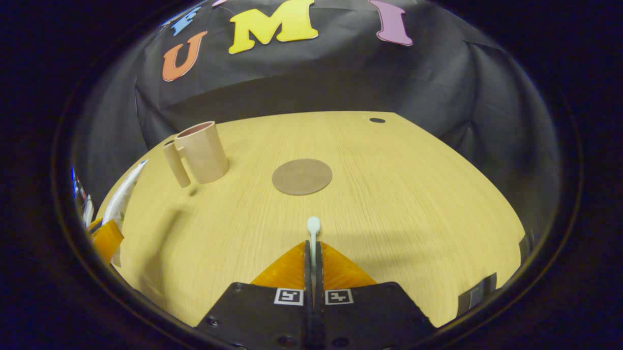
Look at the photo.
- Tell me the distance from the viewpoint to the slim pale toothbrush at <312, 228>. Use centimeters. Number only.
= 14.9
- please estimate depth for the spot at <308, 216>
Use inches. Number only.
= 6.8
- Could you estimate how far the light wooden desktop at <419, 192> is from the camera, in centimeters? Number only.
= 18.7
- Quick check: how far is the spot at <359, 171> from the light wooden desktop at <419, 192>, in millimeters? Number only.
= 97
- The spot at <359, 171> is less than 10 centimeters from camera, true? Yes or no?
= no
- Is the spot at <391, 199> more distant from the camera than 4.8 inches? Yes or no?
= yes
